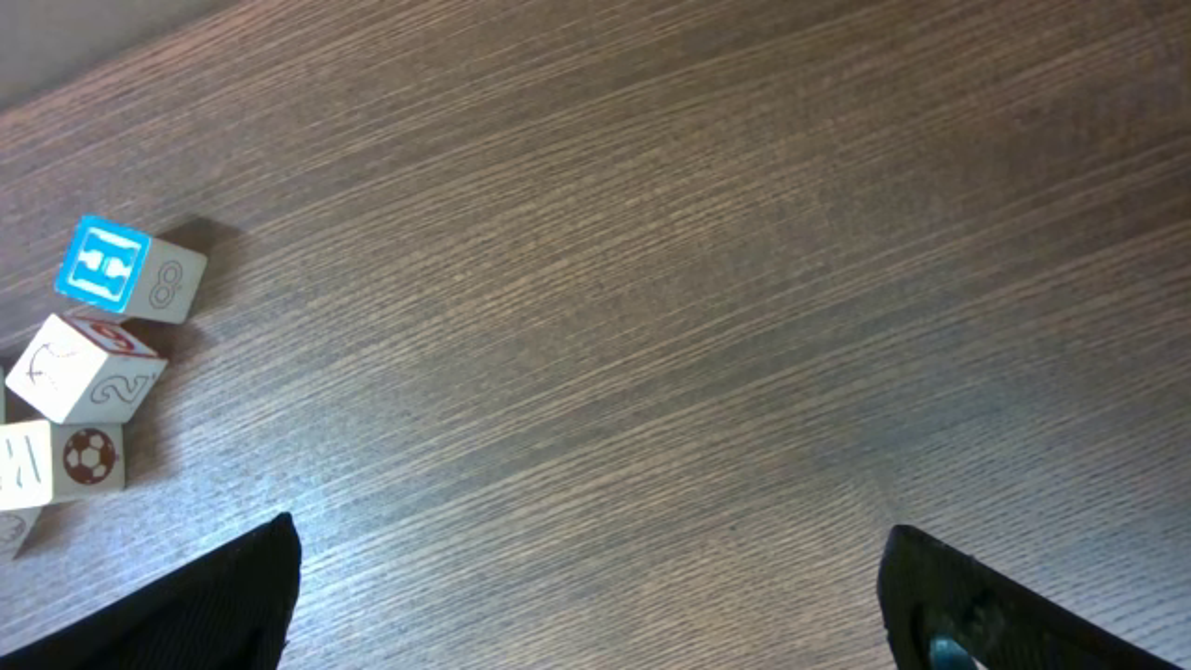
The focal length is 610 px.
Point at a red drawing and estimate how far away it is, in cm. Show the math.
Pixel: (88, 456)
Edge pixels: (70, 437), (107, 474)
Apparent size = sqrt((107 - 70)^2 + (474 - 437)^2) = 52 px
Real size ≈ 1.9 cm
Distance = focal length * real size / apparent size = 610 * 1.9 / 52 = 22.3 cm
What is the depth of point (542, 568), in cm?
22.1
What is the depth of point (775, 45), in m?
0.24
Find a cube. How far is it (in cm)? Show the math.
Pixel: (131, 272)
Edge pixels: (117, 312), (144, 235)
Apparent size = sqrt((144 - 117)^2 + (312 - 235)^2) = 82 px
Real size ≈ 2.9 cm
Distance = focal length * real size / apparent size = 610 * 2.9 / 82 = 21.6 cm
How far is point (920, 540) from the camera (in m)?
0.09
